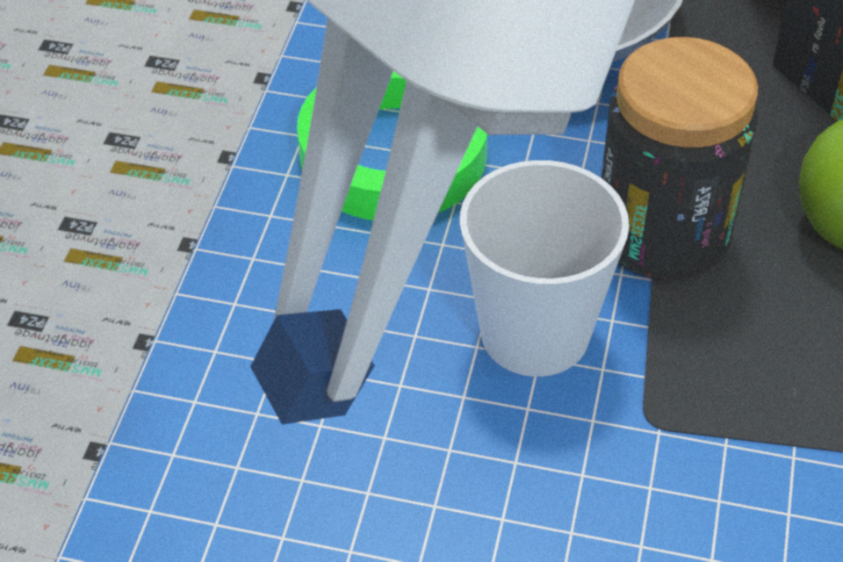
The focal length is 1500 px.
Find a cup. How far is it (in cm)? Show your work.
Location: (541, 242)
Edges: (494, 359), (565, 163)
Apparent size = √((565 - 494)² + (359 - 163)²) = 208 px
True size ≈ 10.5 cm
Distance from the camera = focal length × true size / apparent size = 1500 × 10.5 / 208 = 75.7 cm
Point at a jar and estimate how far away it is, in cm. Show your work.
Location: (680, 153)
Edges: (660, 277), (694, 38)
Apparent size = √((694 - 660)² + (277 - 38)²) = 241 px
True size ≈ 12.5 cm
Distance from the camera = focal length × true size / apparent size = 1500 × 12.5 / 241 = 77.8 cm
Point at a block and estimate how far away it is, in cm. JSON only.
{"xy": [302, 365], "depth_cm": 39.0}
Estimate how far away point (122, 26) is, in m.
2.190
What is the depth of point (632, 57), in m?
0.740
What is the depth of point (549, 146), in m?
0.863
